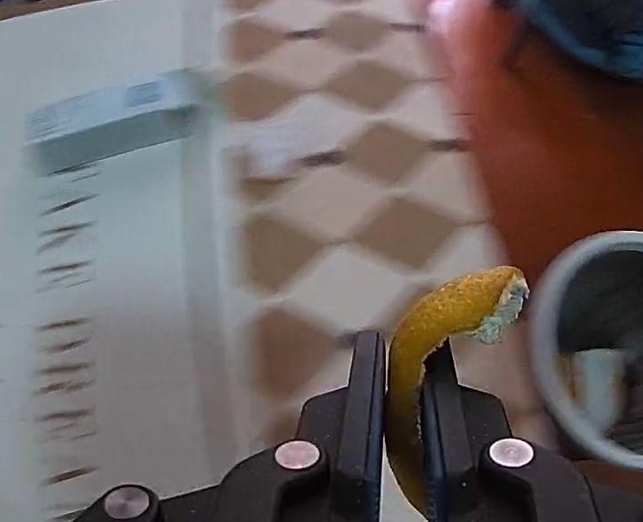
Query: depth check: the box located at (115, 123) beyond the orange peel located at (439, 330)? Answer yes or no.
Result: yes
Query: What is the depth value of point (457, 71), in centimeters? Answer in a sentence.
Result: Relative to the camera, point (457, 71) sits at a depth of 98.3 centimeters.
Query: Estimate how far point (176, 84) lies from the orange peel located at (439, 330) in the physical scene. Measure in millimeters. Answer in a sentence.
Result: Measured in 3D, the distance from the orange peel located at (439, 330) to point (176, 84) is 295 millimeters.
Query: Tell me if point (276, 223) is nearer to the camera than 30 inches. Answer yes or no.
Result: yes
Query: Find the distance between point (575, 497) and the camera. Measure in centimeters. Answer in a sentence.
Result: The camera sees point (575, 497) at a depth of 6.4 centimeters.
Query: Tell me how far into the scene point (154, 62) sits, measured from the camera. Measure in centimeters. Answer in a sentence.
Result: Seen from the camera, point (154, 62) lies at a depth of 39.1 centimeters.
